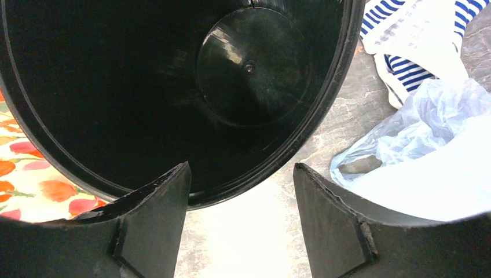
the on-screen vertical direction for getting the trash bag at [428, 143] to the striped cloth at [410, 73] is up
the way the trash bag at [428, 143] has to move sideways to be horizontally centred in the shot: left.
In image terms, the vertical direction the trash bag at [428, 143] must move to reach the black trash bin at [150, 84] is up.
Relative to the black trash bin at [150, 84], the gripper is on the right.
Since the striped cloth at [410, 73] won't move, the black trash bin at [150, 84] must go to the right in the image to meet it.
